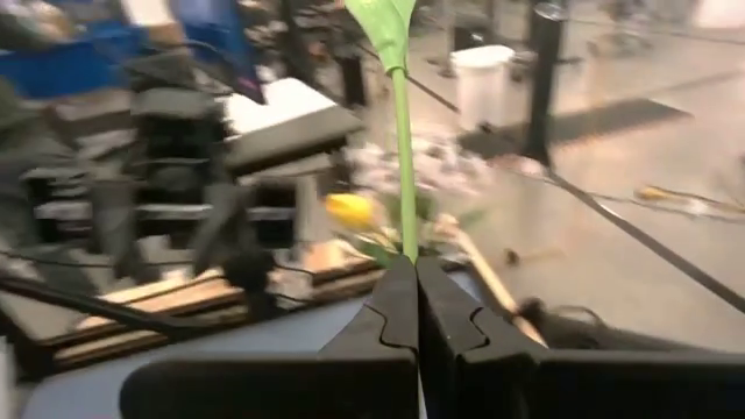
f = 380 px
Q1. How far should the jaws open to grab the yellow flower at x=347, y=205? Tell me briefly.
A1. For the yellow flower at x=347, y=205, the width is 0.042 m.

